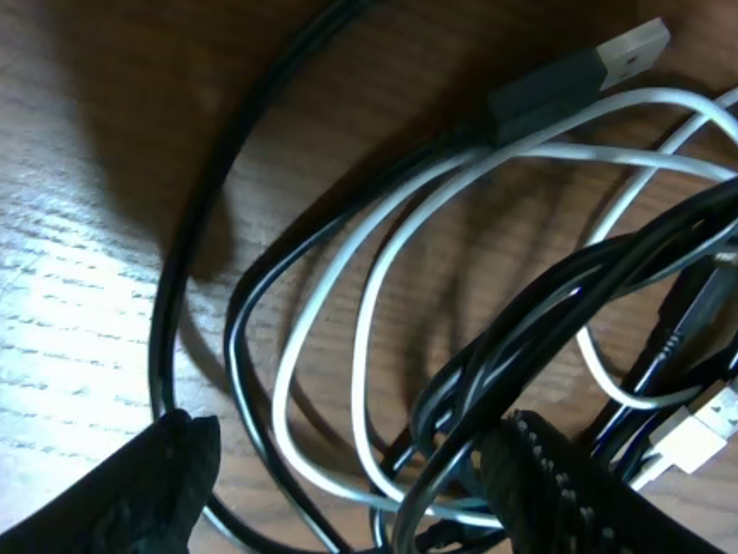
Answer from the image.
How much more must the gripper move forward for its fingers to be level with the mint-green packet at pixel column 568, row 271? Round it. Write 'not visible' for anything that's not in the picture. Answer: not visible
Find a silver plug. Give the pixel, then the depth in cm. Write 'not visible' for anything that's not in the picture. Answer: column 636, row 48, 11 cm
